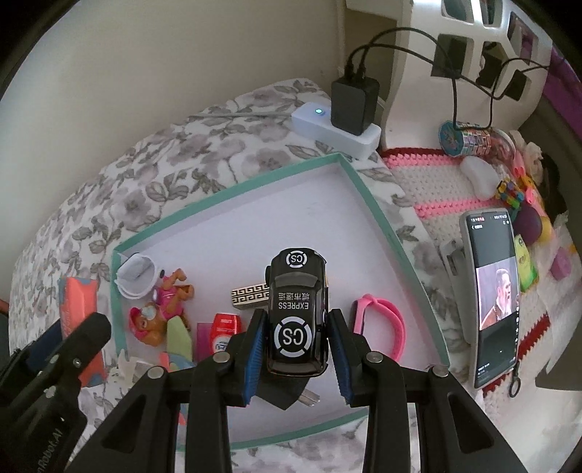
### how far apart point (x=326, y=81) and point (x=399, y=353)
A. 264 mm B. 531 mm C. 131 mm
B

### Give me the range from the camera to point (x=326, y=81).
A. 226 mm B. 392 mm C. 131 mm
B

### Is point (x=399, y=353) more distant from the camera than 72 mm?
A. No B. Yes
B

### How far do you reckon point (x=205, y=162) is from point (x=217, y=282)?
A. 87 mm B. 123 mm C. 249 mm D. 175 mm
D

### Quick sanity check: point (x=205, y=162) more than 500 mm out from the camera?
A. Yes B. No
B

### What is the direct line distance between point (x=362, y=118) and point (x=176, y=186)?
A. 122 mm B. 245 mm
B

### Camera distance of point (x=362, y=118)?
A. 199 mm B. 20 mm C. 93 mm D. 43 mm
A

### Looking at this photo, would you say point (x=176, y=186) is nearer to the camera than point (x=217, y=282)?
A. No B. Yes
A

